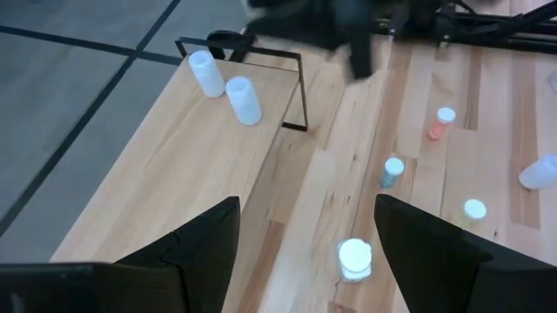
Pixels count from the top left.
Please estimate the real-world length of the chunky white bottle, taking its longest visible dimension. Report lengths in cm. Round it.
Roughly 6cm.
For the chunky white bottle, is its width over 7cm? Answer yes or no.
No.
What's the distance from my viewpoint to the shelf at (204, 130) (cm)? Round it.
I'd estimate 39cm.
